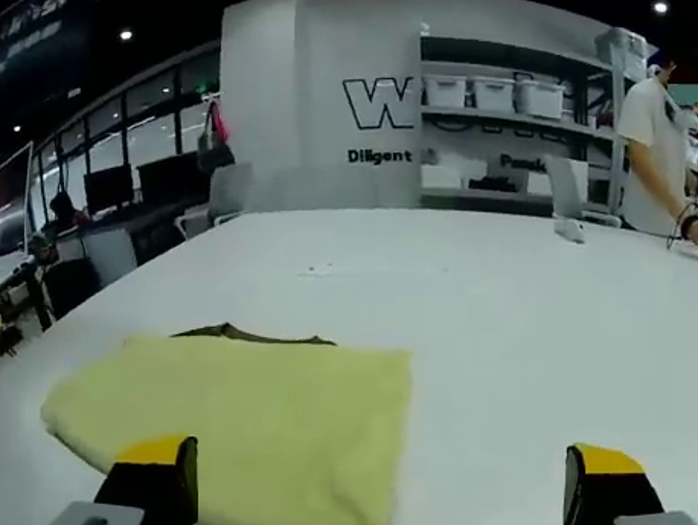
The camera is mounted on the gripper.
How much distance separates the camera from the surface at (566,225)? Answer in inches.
29.1 in from the camera.

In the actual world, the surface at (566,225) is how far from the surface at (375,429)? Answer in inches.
Just about 32.1 in.

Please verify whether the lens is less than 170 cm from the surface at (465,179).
no

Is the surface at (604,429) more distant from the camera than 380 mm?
no

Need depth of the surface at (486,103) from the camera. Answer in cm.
Depth: 184.2 cm.

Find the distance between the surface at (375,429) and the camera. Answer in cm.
About 21.2 cm from the camera.

